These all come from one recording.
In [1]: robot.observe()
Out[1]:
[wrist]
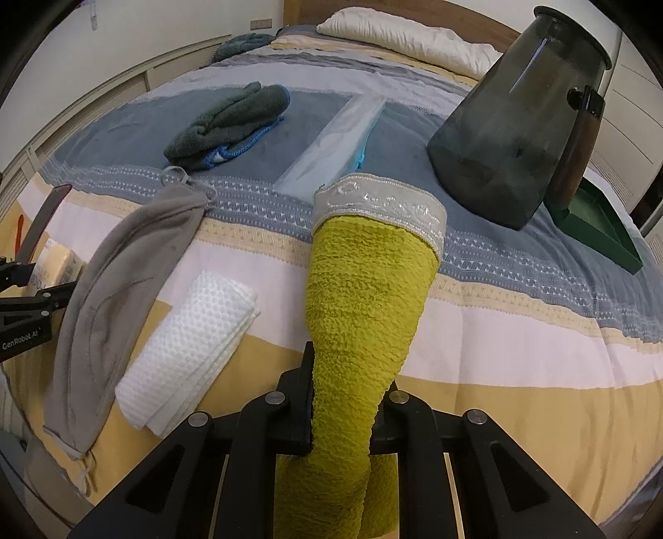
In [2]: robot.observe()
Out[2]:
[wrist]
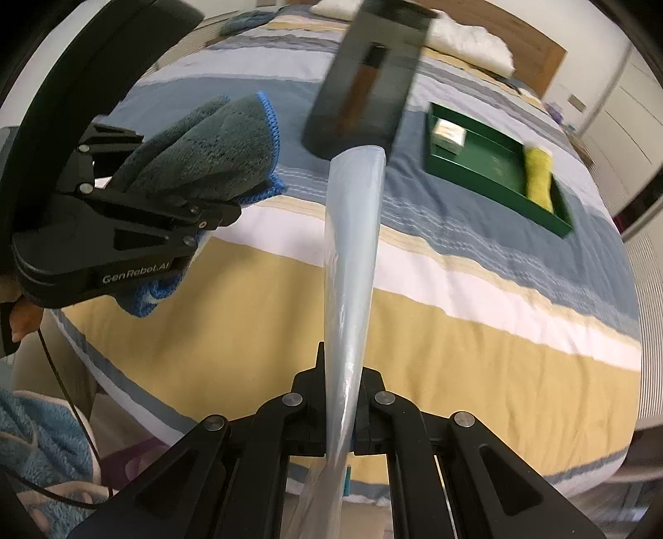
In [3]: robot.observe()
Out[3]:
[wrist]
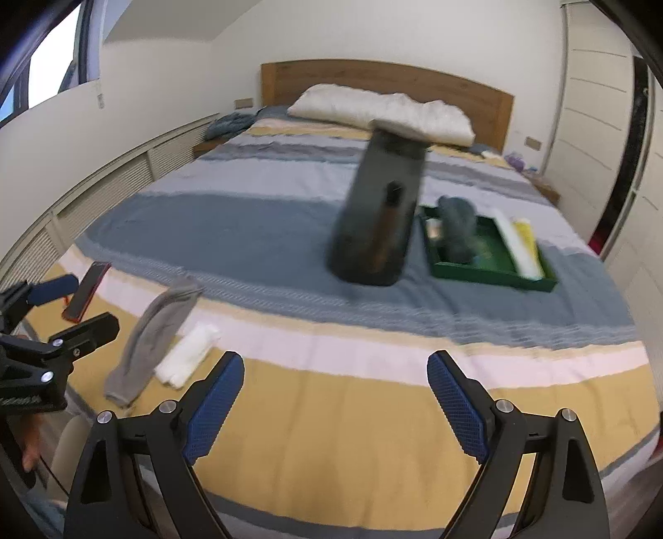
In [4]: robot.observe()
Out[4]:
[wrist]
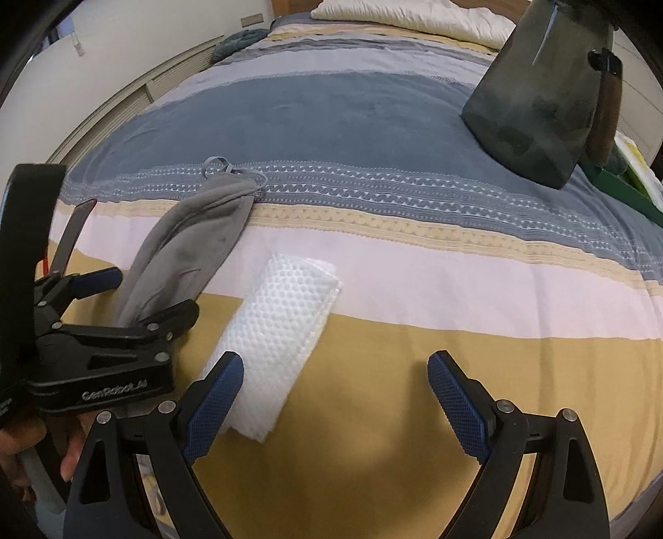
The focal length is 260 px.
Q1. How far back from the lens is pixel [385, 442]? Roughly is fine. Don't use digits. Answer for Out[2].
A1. seven centimetres

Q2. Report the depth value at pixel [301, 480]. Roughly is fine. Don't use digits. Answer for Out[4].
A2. eleven centimetres

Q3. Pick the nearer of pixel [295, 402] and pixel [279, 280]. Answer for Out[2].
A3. pixel [295, 402]

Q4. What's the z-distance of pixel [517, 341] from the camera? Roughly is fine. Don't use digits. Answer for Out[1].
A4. sixteen centimetres

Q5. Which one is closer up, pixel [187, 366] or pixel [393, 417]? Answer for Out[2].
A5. pixel [393, 417]

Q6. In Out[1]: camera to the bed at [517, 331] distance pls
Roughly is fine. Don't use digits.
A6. sixteen centimetres

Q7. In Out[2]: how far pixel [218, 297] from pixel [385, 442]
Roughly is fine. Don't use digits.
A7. twenty-two centimetres

